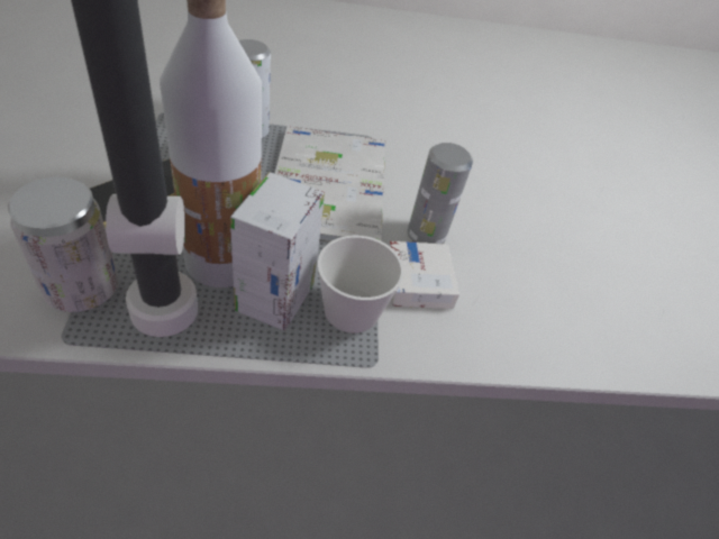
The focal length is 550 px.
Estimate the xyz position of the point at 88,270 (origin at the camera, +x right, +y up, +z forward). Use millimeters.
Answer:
(-268, -1, 548)

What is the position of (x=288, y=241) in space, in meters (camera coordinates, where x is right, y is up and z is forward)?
(-0.065, 0.025, 0.505)

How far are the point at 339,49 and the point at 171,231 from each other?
70.3 cm

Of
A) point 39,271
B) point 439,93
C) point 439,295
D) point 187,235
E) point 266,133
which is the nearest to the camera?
point 39,271

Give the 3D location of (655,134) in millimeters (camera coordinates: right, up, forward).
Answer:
(538, 246, 1008)

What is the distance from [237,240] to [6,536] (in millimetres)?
897

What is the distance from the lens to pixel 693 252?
79.6 cm

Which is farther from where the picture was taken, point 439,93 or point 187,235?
point 439,93

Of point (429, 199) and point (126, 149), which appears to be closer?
point (126, 149)

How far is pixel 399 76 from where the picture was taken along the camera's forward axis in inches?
40.14

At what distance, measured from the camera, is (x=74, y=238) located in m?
0.514

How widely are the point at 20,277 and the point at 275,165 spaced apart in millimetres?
351

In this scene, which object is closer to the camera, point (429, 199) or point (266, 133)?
point (429, 199)

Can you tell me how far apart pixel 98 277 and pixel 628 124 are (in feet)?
3.044

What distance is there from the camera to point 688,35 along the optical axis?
127.3 cm

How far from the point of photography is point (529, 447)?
1.292 m

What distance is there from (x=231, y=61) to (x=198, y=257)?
225 mm

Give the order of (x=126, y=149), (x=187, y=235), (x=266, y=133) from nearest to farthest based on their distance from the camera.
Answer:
(x=126, y=149), (x=187, y=235), (x=266, y=133)

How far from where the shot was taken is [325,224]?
2.324 ft

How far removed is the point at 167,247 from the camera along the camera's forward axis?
0.492 metres

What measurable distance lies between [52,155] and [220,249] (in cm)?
33.8

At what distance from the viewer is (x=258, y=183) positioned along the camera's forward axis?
56.6 cm

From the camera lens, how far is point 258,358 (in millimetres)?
578
